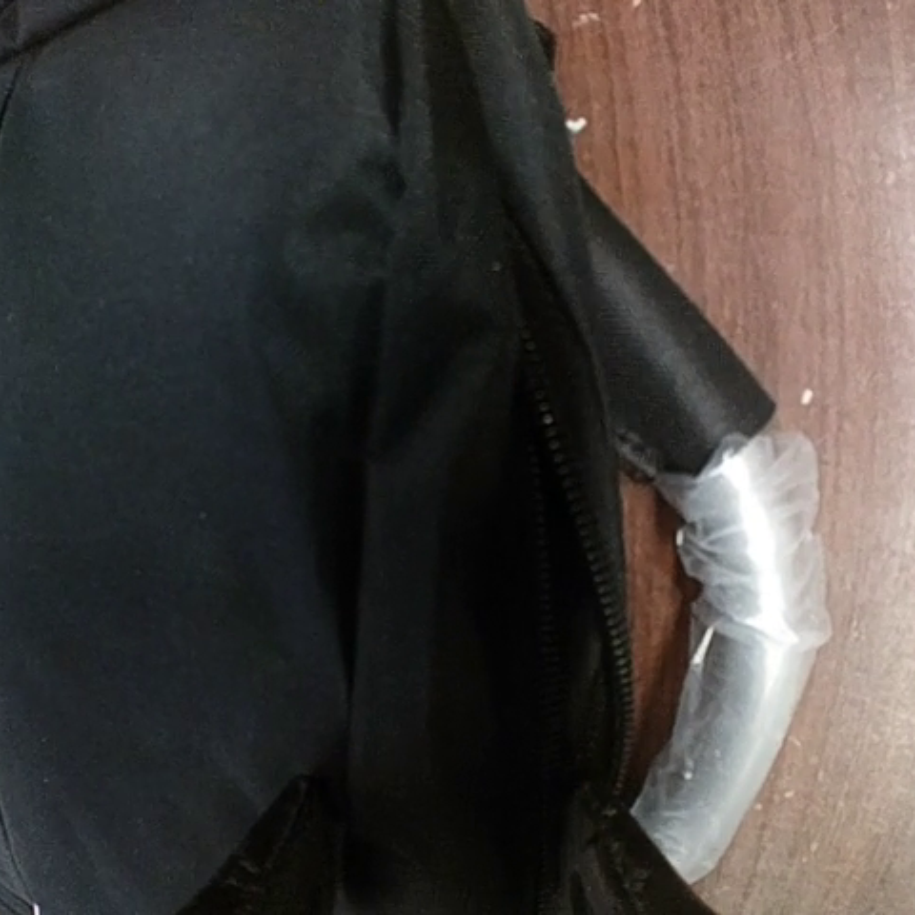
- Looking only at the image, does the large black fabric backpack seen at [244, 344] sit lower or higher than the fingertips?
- In the image, the large black fabric backpack seen at [244, 344] appears higher than the fingertips.
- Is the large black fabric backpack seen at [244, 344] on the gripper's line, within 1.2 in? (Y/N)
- N
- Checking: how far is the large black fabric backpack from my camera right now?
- The distance between the lens and the large black fabric backpack is 4.0 in.
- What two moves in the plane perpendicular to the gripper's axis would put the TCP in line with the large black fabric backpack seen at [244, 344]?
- In the gripper's own frame, pointing the fingers straight at the large black fabric backpack seen at [244, 344] calls for a shift of 1.3 in to the left and 2.6 in up.
